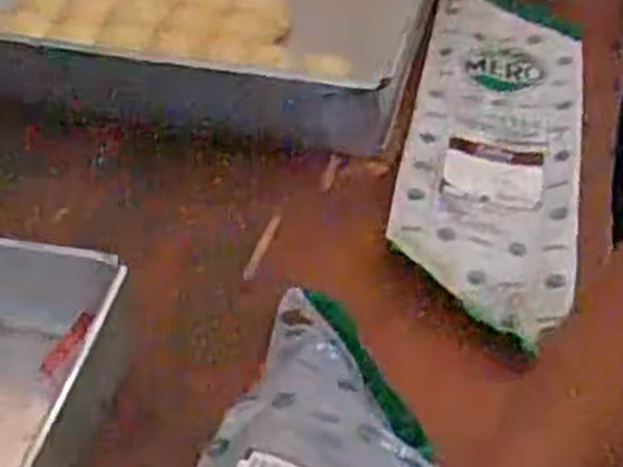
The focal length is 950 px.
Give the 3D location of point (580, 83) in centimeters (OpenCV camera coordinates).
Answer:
(19.3, -10.7, 67.3)

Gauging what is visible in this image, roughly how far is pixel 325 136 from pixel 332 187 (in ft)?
0.116

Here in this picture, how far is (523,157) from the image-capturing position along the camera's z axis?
0.618m

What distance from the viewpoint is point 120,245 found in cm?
62.5

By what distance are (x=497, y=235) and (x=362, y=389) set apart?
15.2 centimetres

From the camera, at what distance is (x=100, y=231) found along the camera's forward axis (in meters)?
0.621

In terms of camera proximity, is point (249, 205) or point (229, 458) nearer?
point (229, 458)

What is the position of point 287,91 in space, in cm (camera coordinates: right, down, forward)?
(-1.5, -8.9, 59.6)

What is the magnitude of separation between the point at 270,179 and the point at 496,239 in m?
0.154

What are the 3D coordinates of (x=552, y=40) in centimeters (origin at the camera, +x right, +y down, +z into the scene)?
(18.4, -14.7, 71.8)

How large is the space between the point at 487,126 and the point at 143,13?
0.275 meters

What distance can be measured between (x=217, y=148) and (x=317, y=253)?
0.096 meters

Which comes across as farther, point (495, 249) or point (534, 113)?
point (534, 113)

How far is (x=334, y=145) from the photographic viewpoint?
620 mm

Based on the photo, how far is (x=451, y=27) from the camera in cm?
73.5

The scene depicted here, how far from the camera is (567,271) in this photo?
1.769ft

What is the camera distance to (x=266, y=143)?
61.4 cm

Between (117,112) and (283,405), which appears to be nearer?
(283,405)

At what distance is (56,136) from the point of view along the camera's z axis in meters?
0.602

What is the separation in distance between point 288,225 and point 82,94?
6.17 inches

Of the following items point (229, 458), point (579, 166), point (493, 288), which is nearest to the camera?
point (229, 458)

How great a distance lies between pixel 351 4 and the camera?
1121 mm

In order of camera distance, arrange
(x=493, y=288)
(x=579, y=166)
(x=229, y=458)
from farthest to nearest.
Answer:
(x=579, y=166) > (x=493, y=288) > (x=229, y=458)
